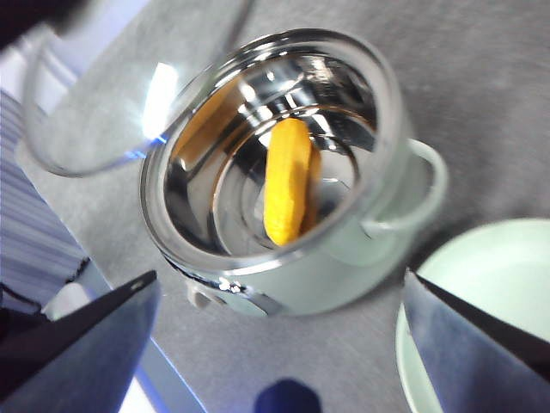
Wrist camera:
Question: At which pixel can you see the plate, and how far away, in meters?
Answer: (481, 285), 0.324 meters

